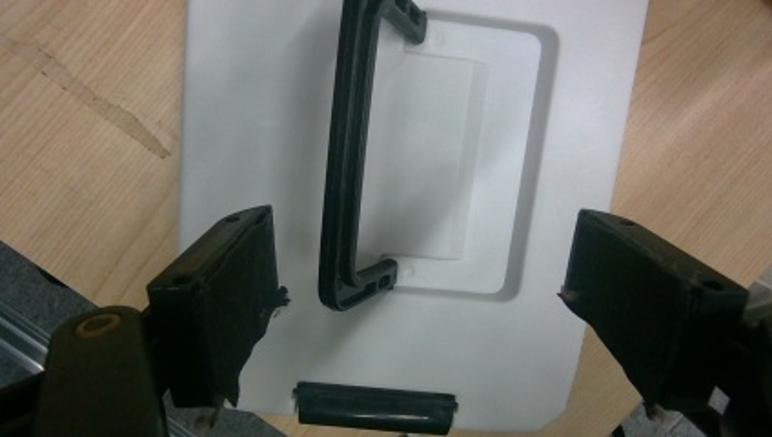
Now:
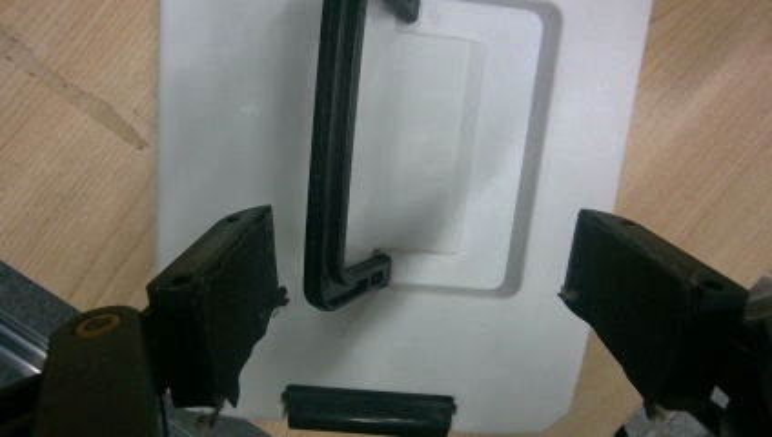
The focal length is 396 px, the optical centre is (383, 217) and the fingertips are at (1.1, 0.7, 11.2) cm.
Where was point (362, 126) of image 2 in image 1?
[373, 139]
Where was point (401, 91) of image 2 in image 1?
[408, 107]
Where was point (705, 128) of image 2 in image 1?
[696, 142]
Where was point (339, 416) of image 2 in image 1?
[347, 412]
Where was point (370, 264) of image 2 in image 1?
[378, 269]
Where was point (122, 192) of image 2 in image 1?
[145, 197]
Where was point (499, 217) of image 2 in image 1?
[500, 224]
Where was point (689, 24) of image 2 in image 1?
[679, 45]
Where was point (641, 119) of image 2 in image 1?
[635, 133]
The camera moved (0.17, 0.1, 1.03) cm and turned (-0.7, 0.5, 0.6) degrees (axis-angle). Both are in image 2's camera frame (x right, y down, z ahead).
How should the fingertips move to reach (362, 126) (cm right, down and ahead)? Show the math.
Match in image 1: (373, 139)
Lens distortion: small
With the camera's turn undone = (373, 139) rotated by (0.7, -0.5, -0.6) degrees = (369, 134)
Disparity in y = 134 − 126 = 8 px, too small to triangulate
Depth ≈ 14.9 cm
Right of the camera = (x − centre x) × depth ÷ focal length = (362 − 383) × 14.9 ÷ 396 = -0.8 cm
Down from the camera = (y − centre y) × depth ÷ focal length = (126 − 217) × 14.9 ÷ 396 = -3.4 cm
From the fingertips = (right, down, depth) − fingertips = (-0.8, -3.4, 14.9) − (1.1, 0.7, 11.2) = (-1.9, -4.1, 3.7) cm
Between the fingers? no
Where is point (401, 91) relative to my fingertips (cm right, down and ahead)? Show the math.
Match in image 1: (408, 107)
Lens distortion: small
With the camera's turn undone = (408, 107) rotated by (0.7, -0.5, -0.6) degrees = (403, 102)
Disparity in y = 102 − 91 = 11 px
Pixels from centre = 102 − 217 = -115 px
Depth = (focal length × move down − pixels from centre × move ahead) ÷ disparity = (396 × 0.1 − (-115) × 1.03) ÷ 11 = (39.6 − (-118.45)) ÷ 11 = 158.05 ÷ 11 = 14.4 cm
Right of the camera = (x − centre x) × depth ÷ focal length = (401 − 383) × 14.4 ÷ 396 = 0.7 cm
Down from the camera = (y − centre y) × depth ÷ focal length = (91 − 217) × 14.4 ÷ 396 = -4.6 cm
From the fingertips = (right, down, depth) − fingertips = (0.7, -4.6, 14.4) − (1.1, 0.7, 11.2) = (-0.4, -5.3, 3.2) cm
Between the fingers? no
